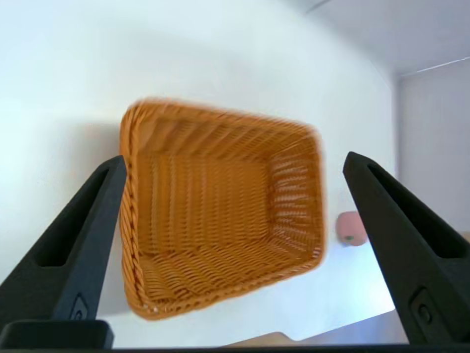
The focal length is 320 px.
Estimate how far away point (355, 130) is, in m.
0.694
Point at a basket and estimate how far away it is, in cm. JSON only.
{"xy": [221, 213], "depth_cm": 42.5}
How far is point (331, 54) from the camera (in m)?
0.657
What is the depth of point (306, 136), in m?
0.430
